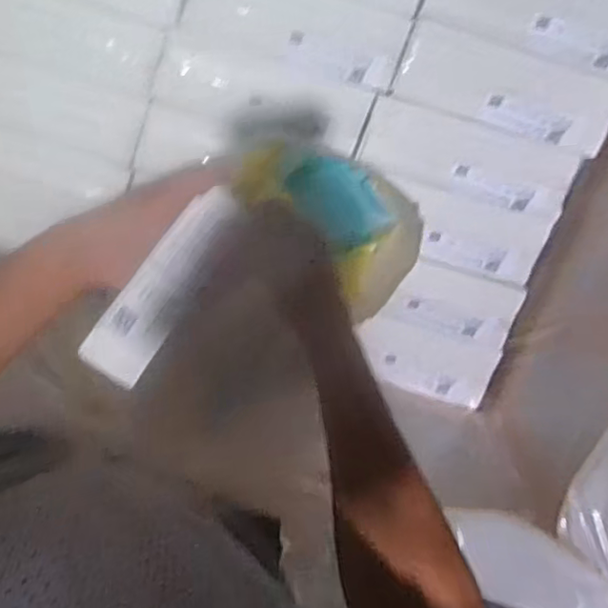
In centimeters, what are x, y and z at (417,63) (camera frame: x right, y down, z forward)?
(16.0, -35.2, 79.1)

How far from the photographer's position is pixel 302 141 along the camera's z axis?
2.697 ft

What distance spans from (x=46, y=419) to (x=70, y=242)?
20.8 centimetres

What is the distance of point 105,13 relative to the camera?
0.712 metres

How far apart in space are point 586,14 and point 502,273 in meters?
0.390

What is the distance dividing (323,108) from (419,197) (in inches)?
7.96

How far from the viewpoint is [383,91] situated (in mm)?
805

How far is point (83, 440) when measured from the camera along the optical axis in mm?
577

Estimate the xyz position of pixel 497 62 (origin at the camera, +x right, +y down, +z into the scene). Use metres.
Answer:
(0.268, -0.349, 0.793)

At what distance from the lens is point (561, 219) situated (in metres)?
0.920

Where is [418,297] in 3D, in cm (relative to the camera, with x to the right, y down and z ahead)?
(17.0, -2.9, 95.3)

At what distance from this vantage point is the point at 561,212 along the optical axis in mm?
915

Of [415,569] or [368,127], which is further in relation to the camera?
[368,127]

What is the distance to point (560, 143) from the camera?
2.798 feet

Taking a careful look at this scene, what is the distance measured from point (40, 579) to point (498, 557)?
61.3 cm

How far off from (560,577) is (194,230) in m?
0.569

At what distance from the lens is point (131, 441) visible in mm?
607

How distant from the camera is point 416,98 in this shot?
2.671ft

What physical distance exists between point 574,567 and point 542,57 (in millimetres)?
620
